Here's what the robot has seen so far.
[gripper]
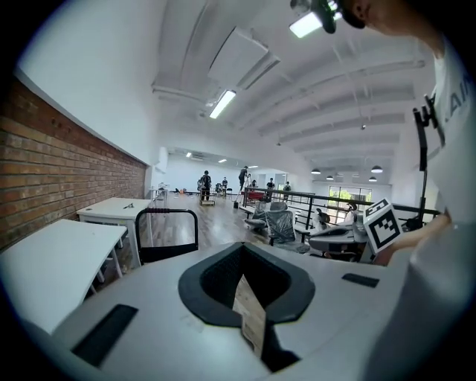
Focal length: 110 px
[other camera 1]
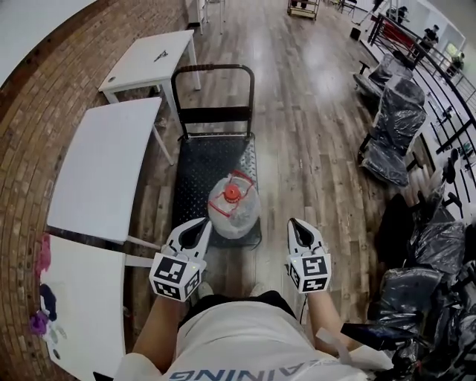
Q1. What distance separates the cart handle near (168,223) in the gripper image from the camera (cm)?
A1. 237

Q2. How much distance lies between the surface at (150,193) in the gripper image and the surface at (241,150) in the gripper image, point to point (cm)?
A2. 362

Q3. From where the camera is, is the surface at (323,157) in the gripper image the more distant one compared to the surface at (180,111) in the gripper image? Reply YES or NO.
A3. YES.

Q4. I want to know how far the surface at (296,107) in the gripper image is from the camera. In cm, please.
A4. 278

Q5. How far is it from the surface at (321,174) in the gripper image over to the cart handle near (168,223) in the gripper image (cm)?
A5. 671

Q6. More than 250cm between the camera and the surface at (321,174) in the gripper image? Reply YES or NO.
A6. YES.

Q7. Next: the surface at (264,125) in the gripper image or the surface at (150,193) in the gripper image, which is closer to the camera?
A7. surface at (150,193) in the gripper image

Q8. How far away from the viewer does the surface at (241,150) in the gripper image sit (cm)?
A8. 446

